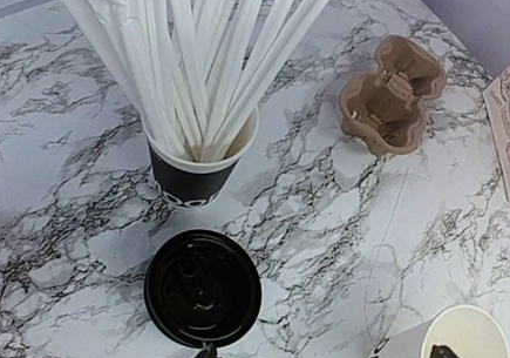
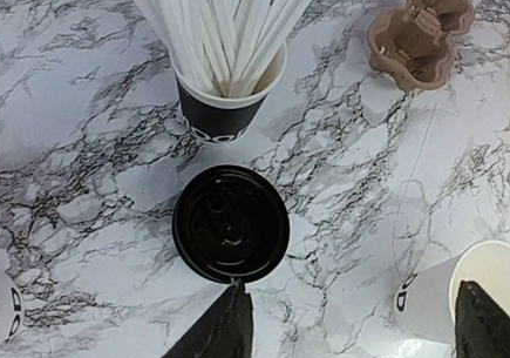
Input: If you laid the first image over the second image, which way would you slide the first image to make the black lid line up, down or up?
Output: up
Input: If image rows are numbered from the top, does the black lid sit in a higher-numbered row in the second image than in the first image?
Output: no
